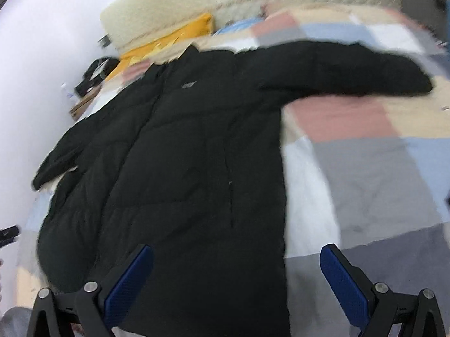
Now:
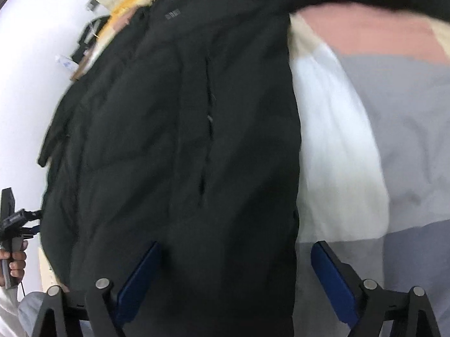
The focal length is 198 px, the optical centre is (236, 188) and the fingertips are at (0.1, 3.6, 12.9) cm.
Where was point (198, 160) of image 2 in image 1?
[225, 209]
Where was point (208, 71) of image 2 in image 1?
[227, 151]
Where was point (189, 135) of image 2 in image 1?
[217, 193]
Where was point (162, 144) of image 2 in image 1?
[197, 194]
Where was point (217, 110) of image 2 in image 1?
[235, 178]
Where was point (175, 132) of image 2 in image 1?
[206, 188]
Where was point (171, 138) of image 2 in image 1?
[204, 191]
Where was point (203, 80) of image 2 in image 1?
[224, 157]
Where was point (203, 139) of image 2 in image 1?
[227, 197]
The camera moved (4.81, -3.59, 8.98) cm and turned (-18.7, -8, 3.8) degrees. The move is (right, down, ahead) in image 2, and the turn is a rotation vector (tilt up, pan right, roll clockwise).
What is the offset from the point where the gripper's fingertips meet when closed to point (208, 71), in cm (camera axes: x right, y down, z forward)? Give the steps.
Same point in image 1: (227, 151)
Lens distortion: too large to triangulate
Estimated depth ≈ 15.9 cm
Right of the camera ≈ -2.6 cm
Down from the camera ≈ -10.8 cm
Offset = (right, down, depth) − fingertips = (-2.6, -10.8, 15.9) − (0.1, 3.6, 12.9) = (-2.7, -14.4, 3.0) cm
Between the fingers? no
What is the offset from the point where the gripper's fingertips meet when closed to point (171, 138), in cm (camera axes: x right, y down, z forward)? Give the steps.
Same point in image 1: (204, 191)
Lens distortion: too large to triangulate
Estimated depth ≈ 15.3 cm
Right of the camera ≈ -5.3 cm
Down from the camera ≈ -4.2 cm
Offset = (right, down, depth) − fingertips = (-5.3, -4.2, 15.3) − (0.1, 3.6, 12.9) = (-5.4, -7.8, 2.4) cm
Between the fingers? no
